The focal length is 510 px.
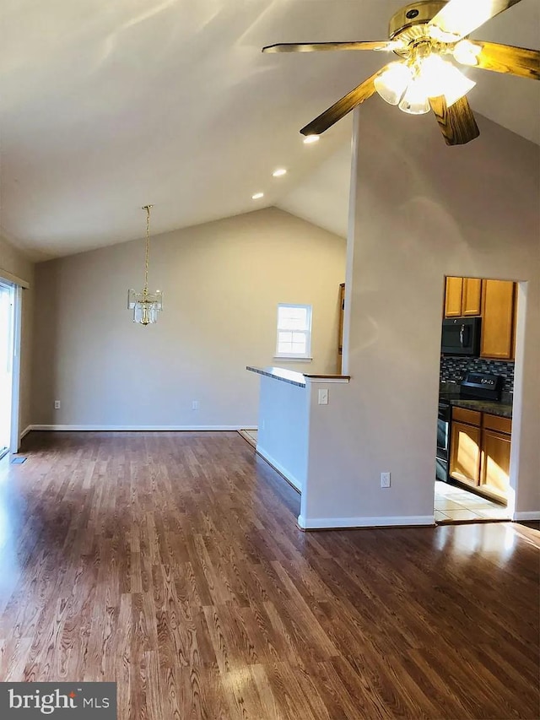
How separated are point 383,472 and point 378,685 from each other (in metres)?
1.95

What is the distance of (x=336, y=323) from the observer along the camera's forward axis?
25.9 ft

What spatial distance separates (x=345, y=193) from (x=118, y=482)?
13.6ft

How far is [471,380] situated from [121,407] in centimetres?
463

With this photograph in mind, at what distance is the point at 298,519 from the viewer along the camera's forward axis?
12.8 feet

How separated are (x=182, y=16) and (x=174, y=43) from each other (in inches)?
7.8

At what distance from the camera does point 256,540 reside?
351 centimetres

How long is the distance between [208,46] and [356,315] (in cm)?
201

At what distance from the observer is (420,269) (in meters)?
3.90

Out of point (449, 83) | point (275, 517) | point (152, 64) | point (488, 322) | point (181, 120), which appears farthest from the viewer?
point (488, 322)

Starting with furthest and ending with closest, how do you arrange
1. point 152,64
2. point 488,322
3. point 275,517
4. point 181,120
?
point 488,322 → point 275,517 → point 181,120 → point 152,64

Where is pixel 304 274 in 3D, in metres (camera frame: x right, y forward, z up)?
(0.52, 7.73, 1.30)

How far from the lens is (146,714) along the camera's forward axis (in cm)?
184

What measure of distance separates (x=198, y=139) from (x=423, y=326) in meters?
2.23

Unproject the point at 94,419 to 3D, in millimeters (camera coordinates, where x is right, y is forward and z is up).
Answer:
(-2466, 7145, -832)

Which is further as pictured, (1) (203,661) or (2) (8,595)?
(2) (8,595)

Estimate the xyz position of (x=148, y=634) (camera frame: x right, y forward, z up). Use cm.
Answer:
(-56, 234, -127)

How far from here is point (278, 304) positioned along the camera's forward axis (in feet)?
25.2

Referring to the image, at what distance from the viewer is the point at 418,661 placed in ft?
7.29

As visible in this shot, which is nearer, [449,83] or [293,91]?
[449,83]

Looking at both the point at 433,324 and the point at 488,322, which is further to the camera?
the point at 488,322

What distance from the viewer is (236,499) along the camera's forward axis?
173 inches

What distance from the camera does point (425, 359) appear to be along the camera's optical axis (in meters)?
3.93
